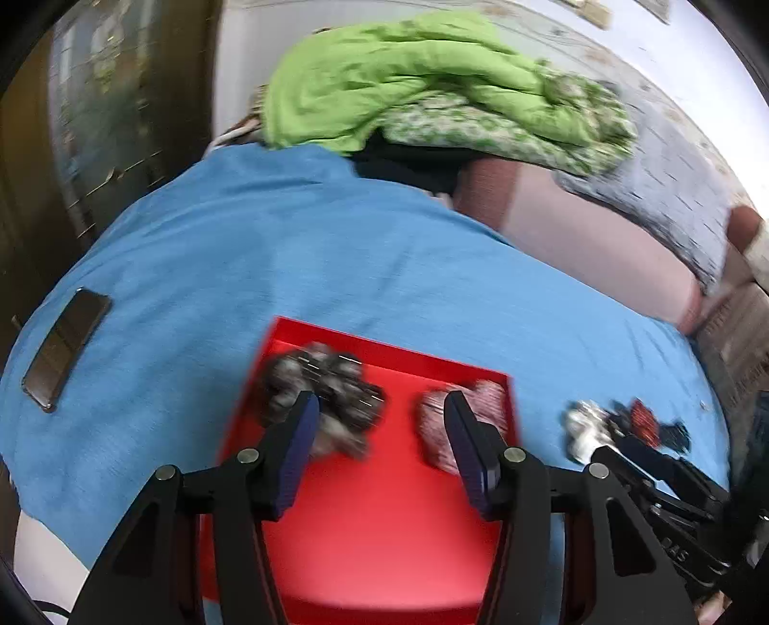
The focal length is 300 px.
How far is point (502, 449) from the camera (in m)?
0.076
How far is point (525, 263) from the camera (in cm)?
50.7
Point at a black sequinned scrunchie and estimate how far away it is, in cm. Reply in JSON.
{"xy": [332, 399], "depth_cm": 20.3}
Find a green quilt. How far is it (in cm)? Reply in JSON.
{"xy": [409, 82], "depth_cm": 45.1}
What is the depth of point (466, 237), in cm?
50.2
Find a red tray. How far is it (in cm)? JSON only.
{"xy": [385, 529], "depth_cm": 18.2}
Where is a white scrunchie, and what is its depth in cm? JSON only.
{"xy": [584, 428], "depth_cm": 25.9}
